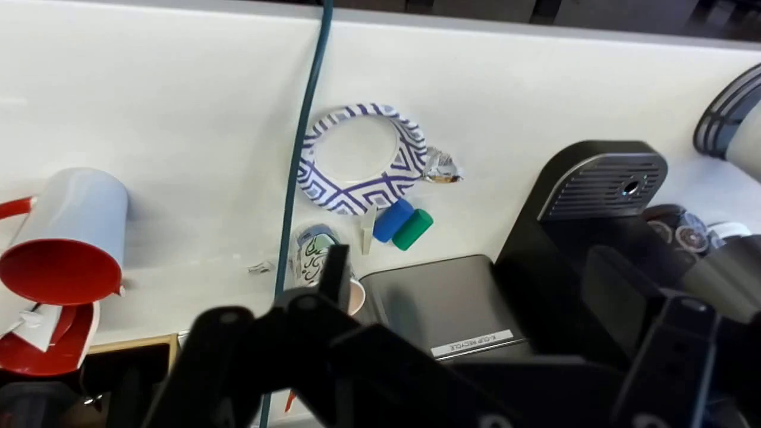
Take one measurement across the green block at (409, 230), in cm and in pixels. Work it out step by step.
Physical span: about 6.6 cm
Opposite edges: (396, 246), (427, 212)
Span in the image = sqrt((427 - 396)^2 + (246 - 212)^2) = 46 px
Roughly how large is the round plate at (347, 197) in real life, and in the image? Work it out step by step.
Physical span: about 14.4 cm
Opposite edges: (303, 149), (423, 169)
Span in the image = sqrt((423 - 303)^2 + (169 - 149)^2) = 122 px
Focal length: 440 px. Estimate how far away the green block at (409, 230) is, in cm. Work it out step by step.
Depth = focal length * physical span / span in the image = 440 * 6.6 / 46 = 63.1 cm
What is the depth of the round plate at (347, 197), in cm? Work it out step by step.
Depth = focal length * physical span / span in the image = 440 * 14.4 / 122 = 51.9 cm
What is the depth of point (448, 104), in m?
0.509
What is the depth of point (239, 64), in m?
0.415
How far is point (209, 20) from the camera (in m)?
0.383
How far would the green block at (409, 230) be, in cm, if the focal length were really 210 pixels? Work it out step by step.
Depth = focal length * physical span / span in the image = 210 * 6.6 / 46 = 30.1 cm
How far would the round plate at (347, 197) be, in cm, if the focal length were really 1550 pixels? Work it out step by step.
Depth = focal length * physical span / span in the image = 1550 * 14.4 / 122 = 183.0 cm
